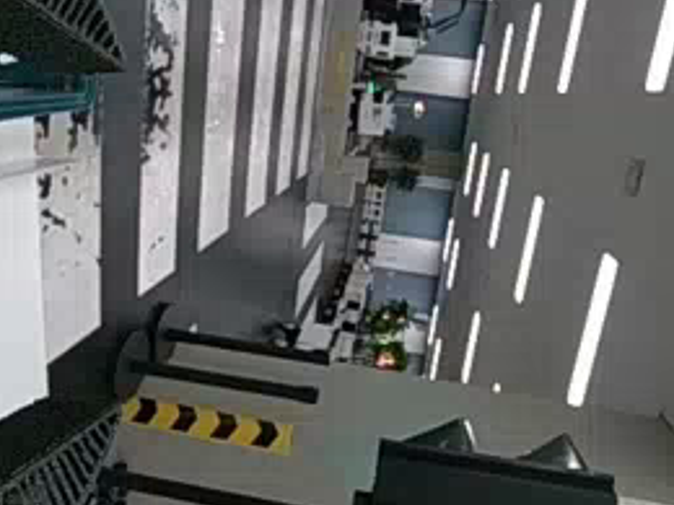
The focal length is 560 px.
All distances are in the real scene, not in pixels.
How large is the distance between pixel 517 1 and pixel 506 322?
6.092m

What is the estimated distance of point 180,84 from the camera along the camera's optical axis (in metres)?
2.658

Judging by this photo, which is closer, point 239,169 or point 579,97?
point 239,169

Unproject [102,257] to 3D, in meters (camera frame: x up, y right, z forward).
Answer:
(-0.019, -0.932, 2.225)

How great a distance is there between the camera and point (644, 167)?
3731 millimetres

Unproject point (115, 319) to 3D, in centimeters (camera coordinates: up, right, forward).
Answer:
(-28.8, -95.0, 240.7)

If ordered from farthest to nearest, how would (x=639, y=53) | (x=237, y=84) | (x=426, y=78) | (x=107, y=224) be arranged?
(x=426, y=78), (x=639, y=53), (x=237, y=84), (x=107, y=224)

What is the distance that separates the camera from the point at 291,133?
5324mm

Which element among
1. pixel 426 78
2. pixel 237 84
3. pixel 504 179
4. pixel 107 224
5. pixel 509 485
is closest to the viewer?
pixel 509 485

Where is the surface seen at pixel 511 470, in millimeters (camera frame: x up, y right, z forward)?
(-659, 528, 1716)

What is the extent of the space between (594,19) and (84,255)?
516.5 cm

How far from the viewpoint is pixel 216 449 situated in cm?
258.2

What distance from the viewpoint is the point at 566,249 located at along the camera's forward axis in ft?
16.863

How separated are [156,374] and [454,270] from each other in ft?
34.698

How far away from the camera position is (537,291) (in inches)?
229.78

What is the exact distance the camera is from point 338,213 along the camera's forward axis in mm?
10485

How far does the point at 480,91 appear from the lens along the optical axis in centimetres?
1290.8

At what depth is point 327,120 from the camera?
6853 millimetres

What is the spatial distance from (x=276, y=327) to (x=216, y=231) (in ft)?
8.915

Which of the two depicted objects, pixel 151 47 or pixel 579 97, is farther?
pixel 579 97

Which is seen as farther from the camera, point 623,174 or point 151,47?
point 623,174

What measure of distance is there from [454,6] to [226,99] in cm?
1226.4

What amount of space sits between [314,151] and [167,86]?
421.0cm
